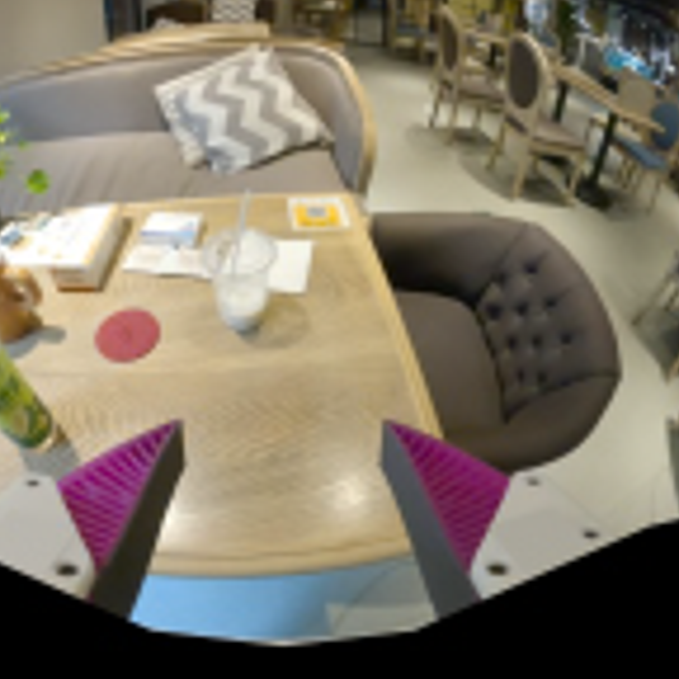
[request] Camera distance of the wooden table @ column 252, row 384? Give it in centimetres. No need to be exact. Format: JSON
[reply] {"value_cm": 47}
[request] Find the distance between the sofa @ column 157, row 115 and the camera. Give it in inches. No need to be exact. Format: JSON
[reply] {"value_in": 50}
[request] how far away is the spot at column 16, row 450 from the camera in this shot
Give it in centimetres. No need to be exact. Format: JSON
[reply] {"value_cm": 35}
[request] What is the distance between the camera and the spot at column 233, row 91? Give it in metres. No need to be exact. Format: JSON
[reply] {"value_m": 1.12}
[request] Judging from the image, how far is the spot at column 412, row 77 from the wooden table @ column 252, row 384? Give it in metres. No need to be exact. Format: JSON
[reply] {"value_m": 4.58}
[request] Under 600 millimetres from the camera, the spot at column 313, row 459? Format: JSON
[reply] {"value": true}
